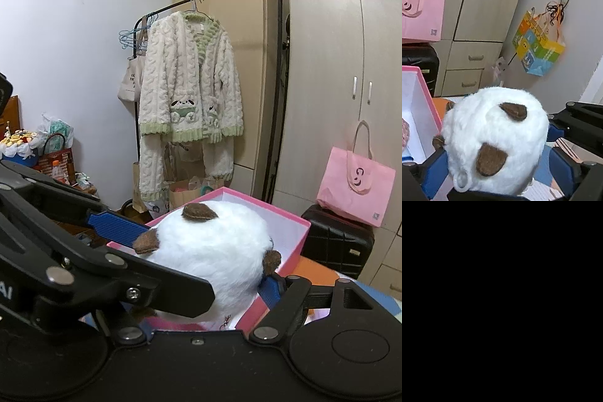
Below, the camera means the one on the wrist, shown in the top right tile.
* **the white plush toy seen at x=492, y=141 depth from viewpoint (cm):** 13.9
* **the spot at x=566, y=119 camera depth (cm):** 19.3
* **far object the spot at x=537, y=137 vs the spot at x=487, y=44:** spot at x=487, y=44
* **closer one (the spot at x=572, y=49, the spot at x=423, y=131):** spot at x=423, y=131
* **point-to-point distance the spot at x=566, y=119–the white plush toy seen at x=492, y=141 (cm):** 7.9
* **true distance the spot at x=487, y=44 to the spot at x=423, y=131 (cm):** 108.3
